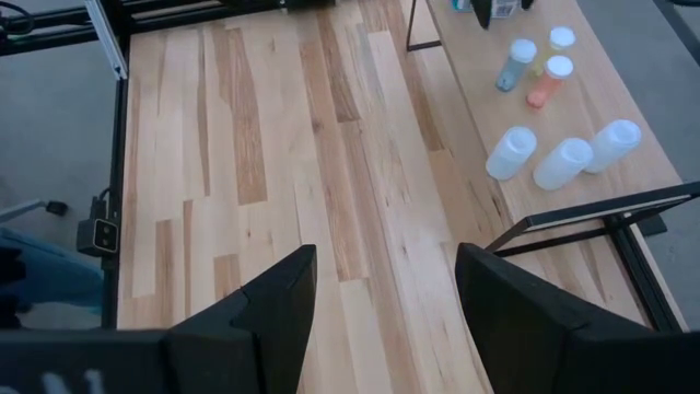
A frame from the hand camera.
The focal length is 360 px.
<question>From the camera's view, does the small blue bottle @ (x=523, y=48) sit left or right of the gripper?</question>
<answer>right</answer>
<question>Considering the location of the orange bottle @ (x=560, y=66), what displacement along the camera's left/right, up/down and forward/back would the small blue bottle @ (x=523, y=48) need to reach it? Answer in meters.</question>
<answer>right: 0.036 metres; down: 0.023 metres; back: 0.009 metres</answer>
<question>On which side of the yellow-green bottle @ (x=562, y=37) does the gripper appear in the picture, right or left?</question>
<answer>left</answer>
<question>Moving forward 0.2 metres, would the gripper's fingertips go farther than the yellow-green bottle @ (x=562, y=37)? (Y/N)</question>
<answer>N</answer>
